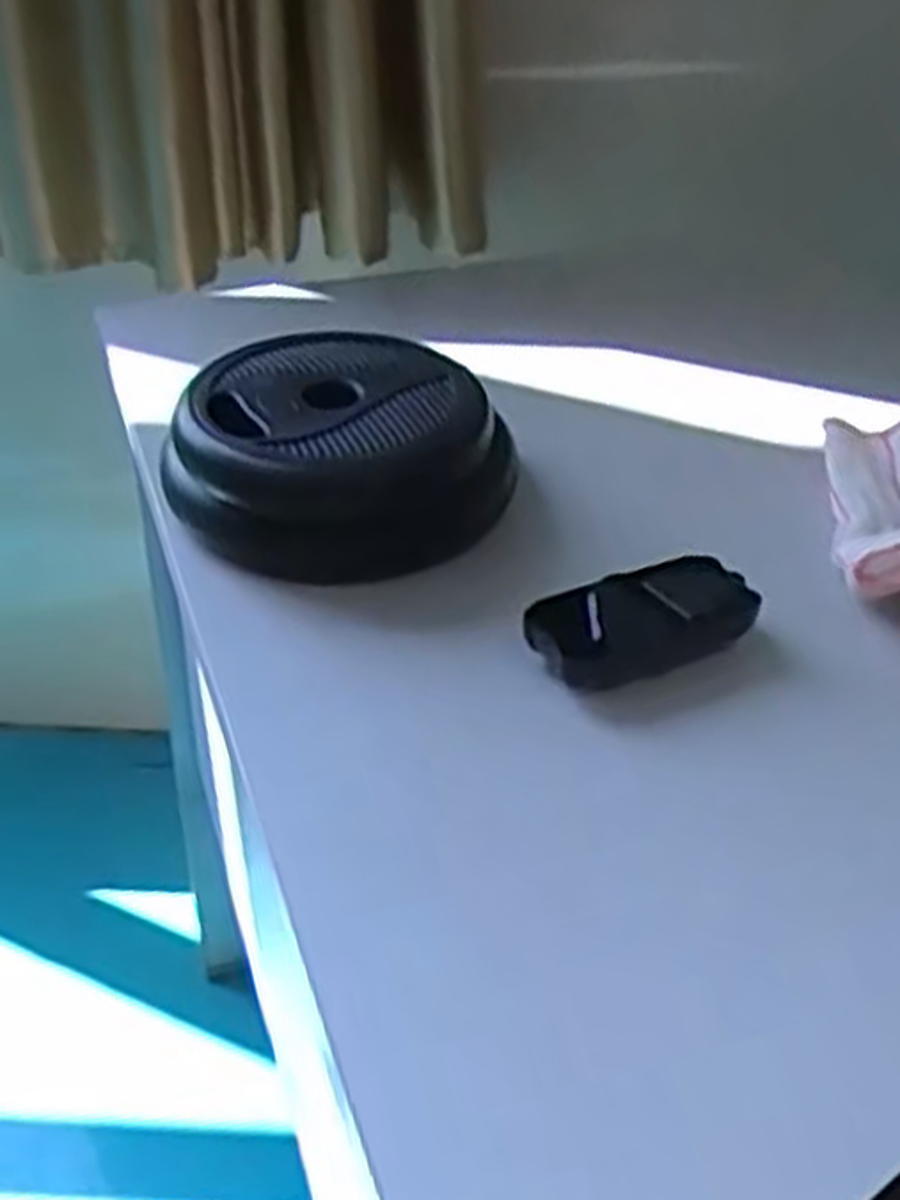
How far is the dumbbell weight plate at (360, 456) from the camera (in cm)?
69.4
